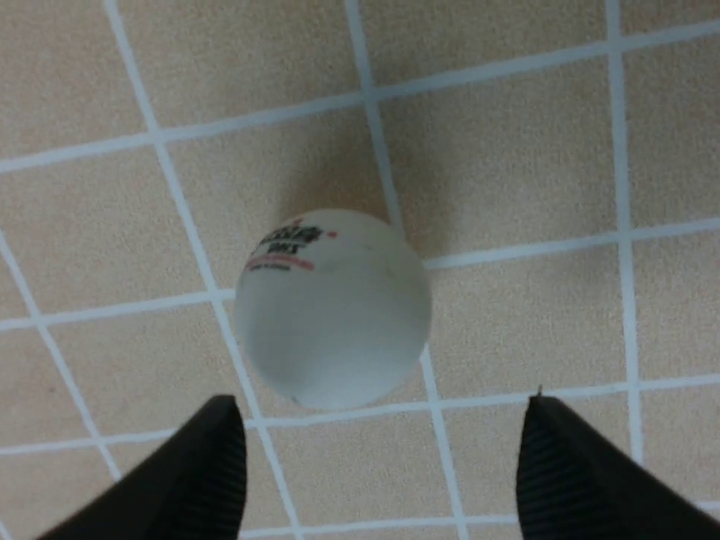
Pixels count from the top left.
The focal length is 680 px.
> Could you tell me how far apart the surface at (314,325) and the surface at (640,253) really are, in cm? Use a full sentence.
As the crow flies, the surface at (314,325) to the surface at (640,253) is 7.0 centimeters.
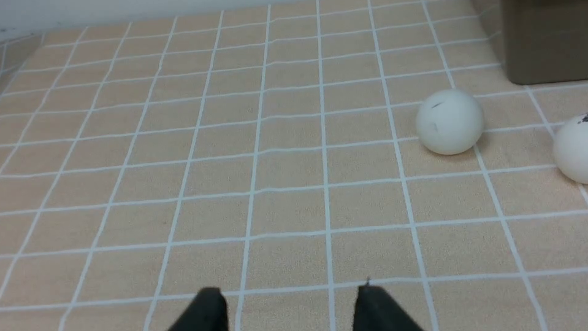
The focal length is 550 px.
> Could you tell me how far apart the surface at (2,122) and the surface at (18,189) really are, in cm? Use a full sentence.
As the crow flies, the surface at (2,122) to the surface at (18,189) is 9.9 centimeters.
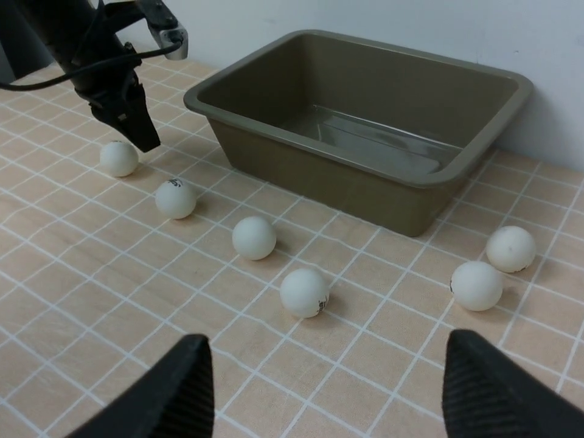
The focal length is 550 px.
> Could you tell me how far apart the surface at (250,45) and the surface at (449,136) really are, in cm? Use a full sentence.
As the crow flies, the surface at (250,45) to the surface at (449,136) is 32.0 centimeters.
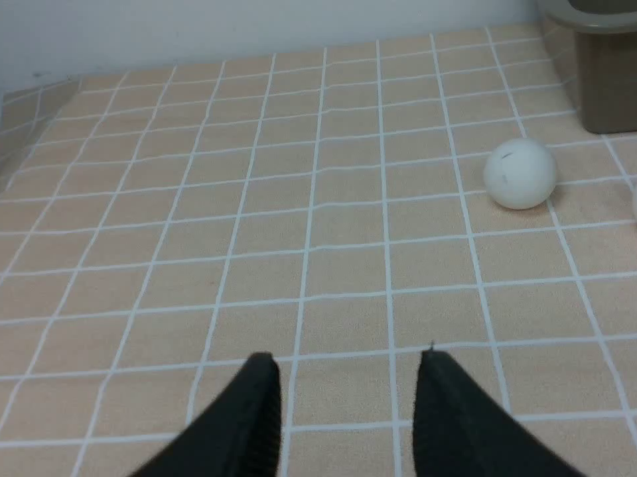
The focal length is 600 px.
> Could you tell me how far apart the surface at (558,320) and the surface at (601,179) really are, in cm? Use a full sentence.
As the crow flies, the surface at (558,320) to the surface at (601,179) is 11.6 centimeters.
